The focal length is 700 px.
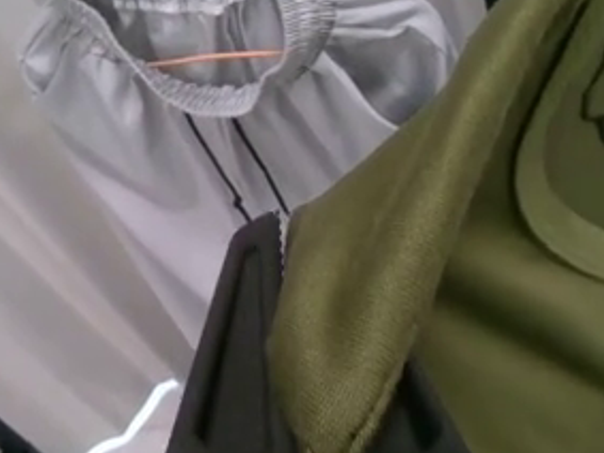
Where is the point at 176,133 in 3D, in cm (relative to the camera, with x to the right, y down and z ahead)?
(-11.5, -8.4, 62.6)

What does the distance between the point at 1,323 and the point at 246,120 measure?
88.8 centimetres

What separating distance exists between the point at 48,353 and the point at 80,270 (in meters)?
0.189

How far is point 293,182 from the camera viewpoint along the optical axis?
0.659 m

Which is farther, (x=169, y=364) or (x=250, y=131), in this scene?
(x=169, y=364)

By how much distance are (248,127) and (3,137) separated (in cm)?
71.5

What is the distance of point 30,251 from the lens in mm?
1256

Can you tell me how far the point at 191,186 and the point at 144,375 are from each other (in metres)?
0.968

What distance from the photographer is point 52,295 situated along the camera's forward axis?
51.71 inches

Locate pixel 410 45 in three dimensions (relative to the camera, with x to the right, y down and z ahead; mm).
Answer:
(84, -142, 564)

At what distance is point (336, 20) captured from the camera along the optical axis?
53.8cm

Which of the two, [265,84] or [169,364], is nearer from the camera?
[265,84]

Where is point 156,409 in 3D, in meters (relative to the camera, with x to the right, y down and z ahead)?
(-0.336, 0.423, 1.558)

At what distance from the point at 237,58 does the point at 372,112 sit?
4.79 inches

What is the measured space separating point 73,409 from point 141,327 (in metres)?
0.228

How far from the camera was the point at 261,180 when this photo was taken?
25.73 inches

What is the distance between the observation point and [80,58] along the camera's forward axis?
0.578 metres

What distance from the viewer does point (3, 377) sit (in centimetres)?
130.3

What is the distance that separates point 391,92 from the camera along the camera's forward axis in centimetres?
56.8

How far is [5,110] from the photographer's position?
1.136 metres
